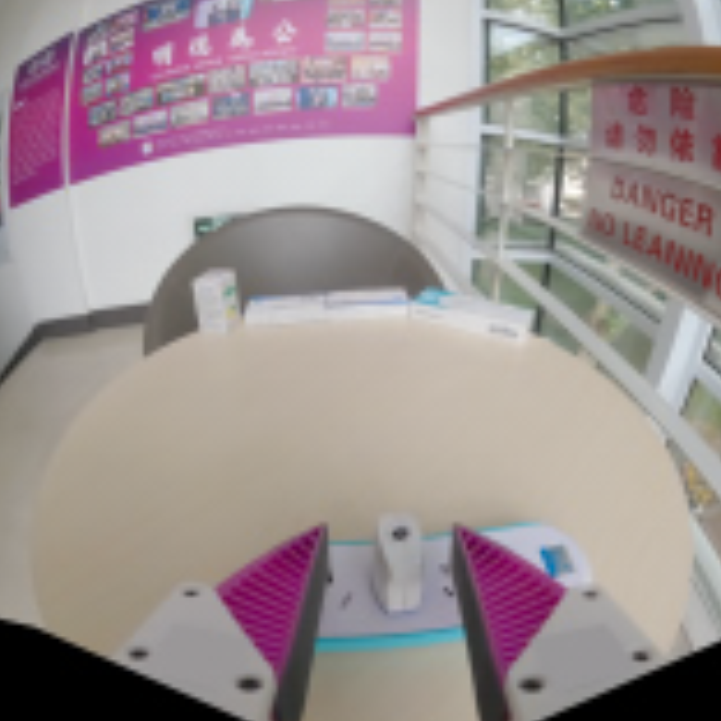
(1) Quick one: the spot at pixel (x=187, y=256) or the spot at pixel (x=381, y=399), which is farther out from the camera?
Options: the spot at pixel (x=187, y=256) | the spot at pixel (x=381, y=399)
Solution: the spot at pixel (x=187, y=256)
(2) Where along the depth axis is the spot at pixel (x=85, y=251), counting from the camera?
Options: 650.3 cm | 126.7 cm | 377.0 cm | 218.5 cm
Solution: 218.5 cm
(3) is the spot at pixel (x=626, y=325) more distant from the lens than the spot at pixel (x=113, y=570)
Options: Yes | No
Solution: Yes
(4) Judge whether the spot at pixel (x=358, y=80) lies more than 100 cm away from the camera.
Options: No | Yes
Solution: Yes
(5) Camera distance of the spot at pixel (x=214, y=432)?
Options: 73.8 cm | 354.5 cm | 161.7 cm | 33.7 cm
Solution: 33.7 cm
